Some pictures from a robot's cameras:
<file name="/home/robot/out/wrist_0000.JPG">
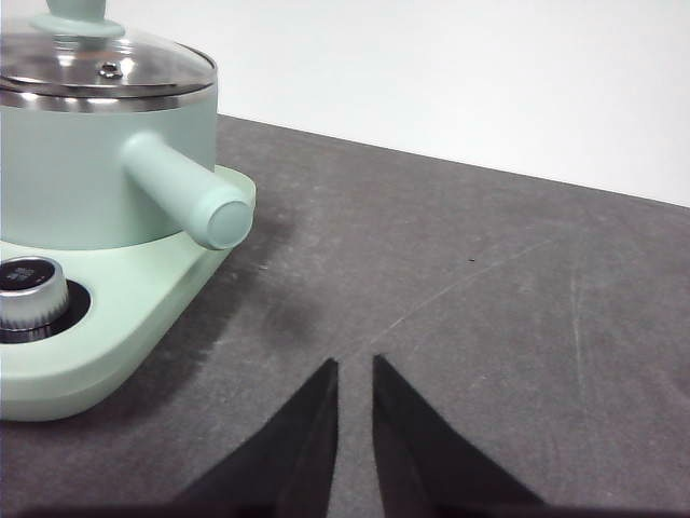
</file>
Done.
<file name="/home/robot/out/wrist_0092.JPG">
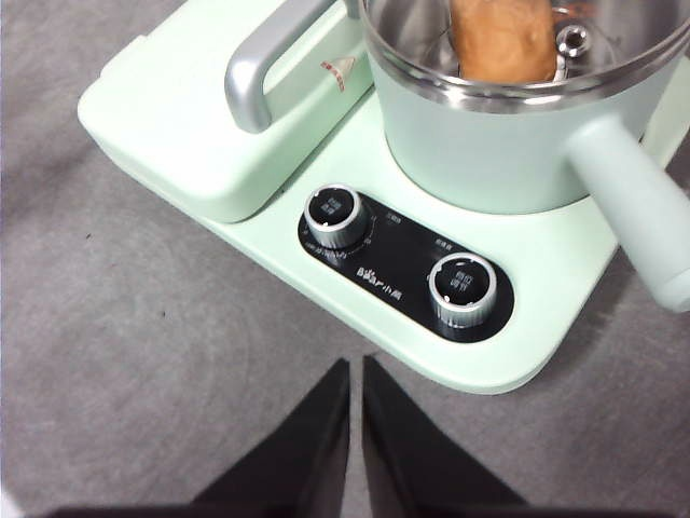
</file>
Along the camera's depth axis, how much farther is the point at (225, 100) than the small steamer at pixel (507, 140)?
~94 mm.

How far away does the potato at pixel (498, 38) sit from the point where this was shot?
~235 mm.

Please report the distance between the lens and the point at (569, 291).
~248 mm.

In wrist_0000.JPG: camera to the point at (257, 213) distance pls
~478 mm.

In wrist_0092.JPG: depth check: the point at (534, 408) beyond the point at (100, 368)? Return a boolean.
False

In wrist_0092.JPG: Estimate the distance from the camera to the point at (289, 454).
~78 mm.

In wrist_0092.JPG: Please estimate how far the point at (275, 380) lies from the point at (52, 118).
~385 mm.

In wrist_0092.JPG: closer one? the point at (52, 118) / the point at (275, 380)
The point at (275, 380).

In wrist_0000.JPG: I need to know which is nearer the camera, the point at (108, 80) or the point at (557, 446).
The point at (108, 80).

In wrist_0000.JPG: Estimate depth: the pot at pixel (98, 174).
~259 mm.

